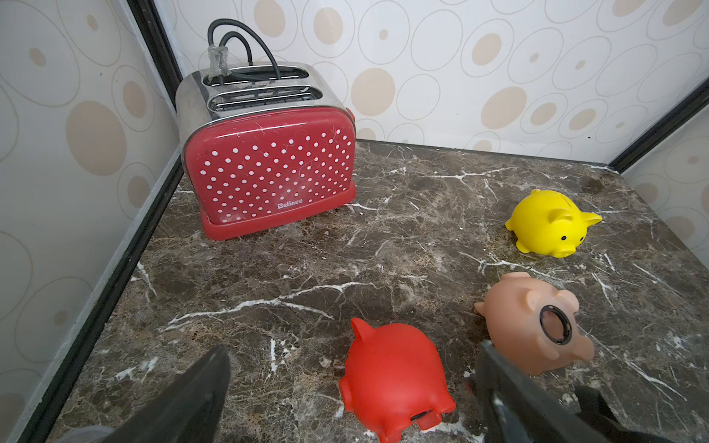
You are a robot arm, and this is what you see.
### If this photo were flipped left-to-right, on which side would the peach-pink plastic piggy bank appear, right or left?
Left

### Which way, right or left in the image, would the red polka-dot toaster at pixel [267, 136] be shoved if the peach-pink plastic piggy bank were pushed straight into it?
Left

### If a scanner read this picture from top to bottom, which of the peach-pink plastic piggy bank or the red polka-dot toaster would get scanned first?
The red polka-dot toaster

